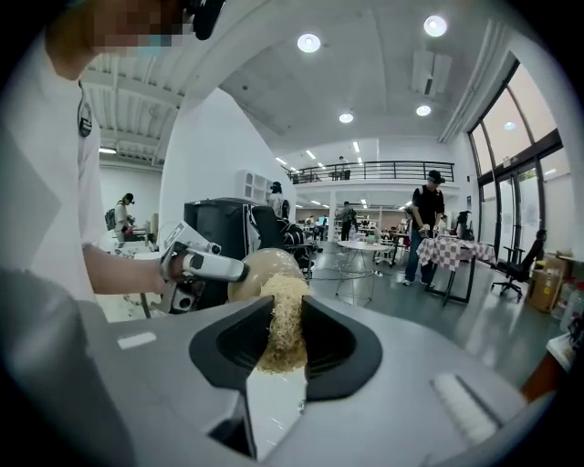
Prompt: If I'm looking through this camera, how far away is the bowl at (254, 265)? (in feet)
Response: ~0.5 ft

Prompt: Pixel (365, 141) and pixel (368, 121): which is further from the camera?
Response: pixel (365, 141)

Prompt: How much is the distance from pixel (389, 156) to pixel (365, 141)? (in feet)
Response: ~4.7 ft

Prompt: From where this photo was taken, how far away is pixel (389, 156)? (in feet)
Response: ~16.9 ft

Prompt: Range to pixel (321, 295)? (in feet)
Response: ~5.2 ft

Prompt: Tell which is farther away: pixel (305, 101) or pixel (286, 148).
Response: pixel (286, 148)

